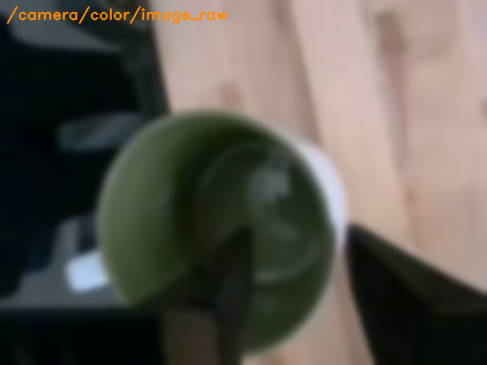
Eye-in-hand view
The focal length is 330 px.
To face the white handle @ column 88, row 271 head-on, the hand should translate 93 millimetres left and 33 millimetres down.
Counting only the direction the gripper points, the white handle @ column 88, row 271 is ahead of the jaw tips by 28 millimetres.
